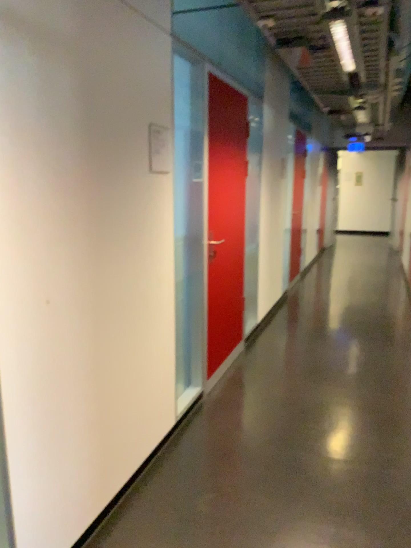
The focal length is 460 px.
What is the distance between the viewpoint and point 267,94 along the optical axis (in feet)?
12.2

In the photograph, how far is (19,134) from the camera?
53.0 inches

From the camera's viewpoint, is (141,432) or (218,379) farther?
(218,379)

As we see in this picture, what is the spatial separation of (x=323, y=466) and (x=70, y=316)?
155cm

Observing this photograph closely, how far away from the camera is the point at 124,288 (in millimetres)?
1963

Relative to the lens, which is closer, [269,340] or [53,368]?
[53,368]

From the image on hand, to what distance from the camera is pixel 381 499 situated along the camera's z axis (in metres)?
2.14

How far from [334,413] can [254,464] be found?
0.77 metres

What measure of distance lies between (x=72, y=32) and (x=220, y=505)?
202 centimetres

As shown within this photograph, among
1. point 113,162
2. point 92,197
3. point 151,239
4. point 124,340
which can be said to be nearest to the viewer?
point 92,197

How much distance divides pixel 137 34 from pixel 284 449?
7.26ft

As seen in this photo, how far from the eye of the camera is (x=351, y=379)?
3439mm

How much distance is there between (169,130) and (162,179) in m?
0.27

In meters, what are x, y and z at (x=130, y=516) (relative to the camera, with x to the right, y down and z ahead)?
(-0.32, 1.08, 2.01)

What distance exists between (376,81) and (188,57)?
223 centimetres

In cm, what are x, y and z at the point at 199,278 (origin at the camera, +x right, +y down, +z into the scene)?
(-4, 7, 308)

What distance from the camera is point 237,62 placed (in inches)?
161

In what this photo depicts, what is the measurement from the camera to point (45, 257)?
1488 millimetres

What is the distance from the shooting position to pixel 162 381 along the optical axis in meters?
2.44

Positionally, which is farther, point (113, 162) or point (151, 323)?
point (151, 323)

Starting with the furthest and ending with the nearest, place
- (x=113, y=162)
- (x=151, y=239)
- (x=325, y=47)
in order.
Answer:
(x=325, y=47)
(x=151, y=239)
(x=113, y=162)

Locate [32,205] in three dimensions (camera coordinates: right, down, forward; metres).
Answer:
(-0.53, -0.19, 1.41)

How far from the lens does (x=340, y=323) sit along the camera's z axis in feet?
15.8
